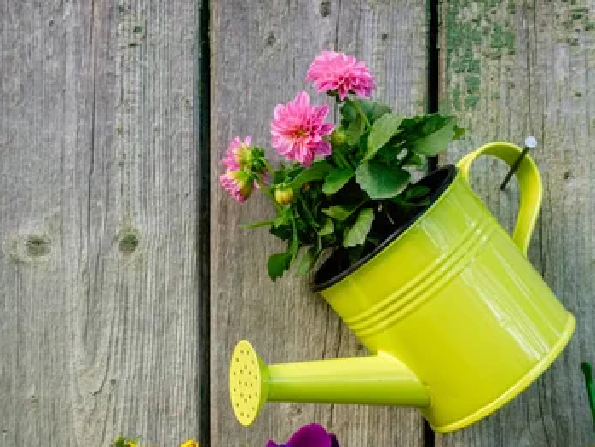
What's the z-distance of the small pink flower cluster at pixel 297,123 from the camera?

It's 102.4 centimetres away.

